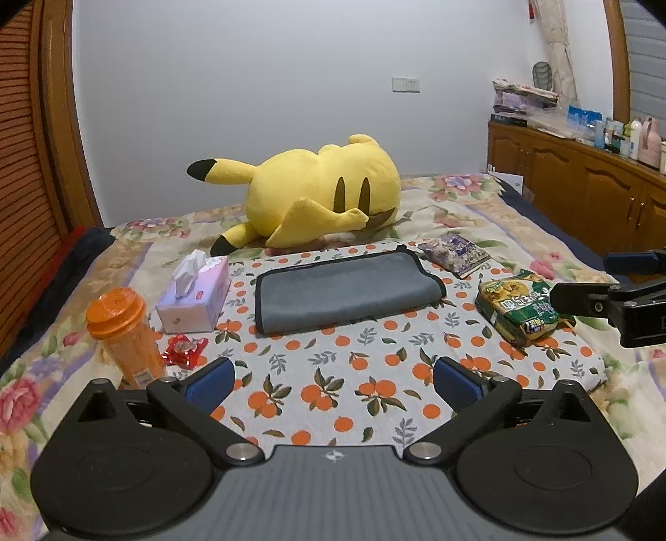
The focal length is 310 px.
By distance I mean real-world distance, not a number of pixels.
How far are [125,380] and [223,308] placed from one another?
0.700ft

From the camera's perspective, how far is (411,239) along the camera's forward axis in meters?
0.75

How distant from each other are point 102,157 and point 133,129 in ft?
0.93

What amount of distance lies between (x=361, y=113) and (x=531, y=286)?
4.971 feet

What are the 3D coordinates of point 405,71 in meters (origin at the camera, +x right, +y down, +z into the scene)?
(0.406, -1.267, 1.452)

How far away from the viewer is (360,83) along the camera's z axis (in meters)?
1.47

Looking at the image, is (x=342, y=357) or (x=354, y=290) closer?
(x=342, y=357)

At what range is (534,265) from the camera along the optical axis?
23.85 inches

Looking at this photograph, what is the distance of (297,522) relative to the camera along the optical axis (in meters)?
0.04

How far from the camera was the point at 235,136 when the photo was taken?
1521 mm

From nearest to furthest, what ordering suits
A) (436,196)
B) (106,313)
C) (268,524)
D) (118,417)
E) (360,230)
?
(268,524) < (118,417) < (106,313) < (360,230) < (436,196)

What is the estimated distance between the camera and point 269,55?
1.30 metres

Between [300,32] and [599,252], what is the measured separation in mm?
1878

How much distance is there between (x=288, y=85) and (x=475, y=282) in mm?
1505

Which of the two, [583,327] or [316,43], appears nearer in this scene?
[583,327]

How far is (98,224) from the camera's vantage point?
4.902 ft

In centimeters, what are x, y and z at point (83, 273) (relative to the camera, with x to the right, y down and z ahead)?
(-65.6, -3.8, 60.4)

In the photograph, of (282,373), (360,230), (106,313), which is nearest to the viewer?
(106,313)

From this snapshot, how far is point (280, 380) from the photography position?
0.38 meters

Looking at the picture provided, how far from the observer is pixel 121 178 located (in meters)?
1.48

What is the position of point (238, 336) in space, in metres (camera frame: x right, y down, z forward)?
(-0.147, 0.073, 0.448)

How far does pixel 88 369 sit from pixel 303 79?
1660 mm

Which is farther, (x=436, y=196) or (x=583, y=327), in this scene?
(x=436, y=196)
